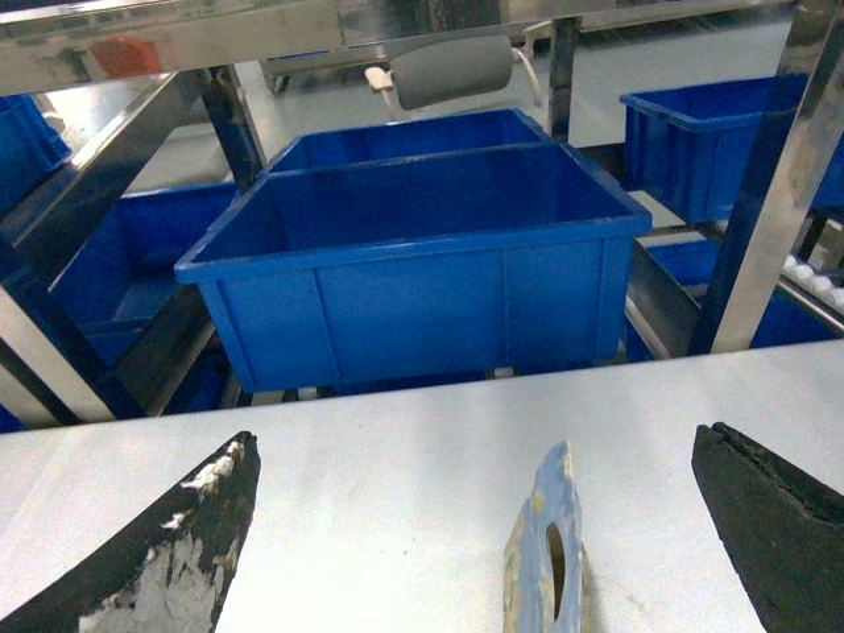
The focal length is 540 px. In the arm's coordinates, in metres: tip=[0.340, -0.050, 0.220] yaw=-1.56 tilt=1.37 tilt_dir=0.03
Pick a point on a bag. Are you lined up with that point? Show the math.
Bag: at (543, 554)
Spot straight below the gripper: below the picture
Gap right in the picture ~ 0.026 m
Gap up in the picture ~ 0.064 m
Picture right, in the arm's axes = (cos(yaw), sin(yaw)) = (cos(-1.56), sin(-1.56)) = (0.011, -1.000)
Picture up, in the arm's axes = (-sin(yaw), cos(yaw)) = (1.000, 0.011)
Move = gap right * picture right + gap up * picture up = 0.026 * (0.011, -1.000) + 0.064 * (1.000, 0.011) = (0.064, -0.025) m
Target = tip + move = (0.340, -0.050) + (0.064, -0.025) = (0.404, -0.075) m
Length of the move = sqrt(0.064**2 + (-0.025)**2) = 0.069 m
Lined up (within 0.02 m)? 0.069 >= 0.02, so no
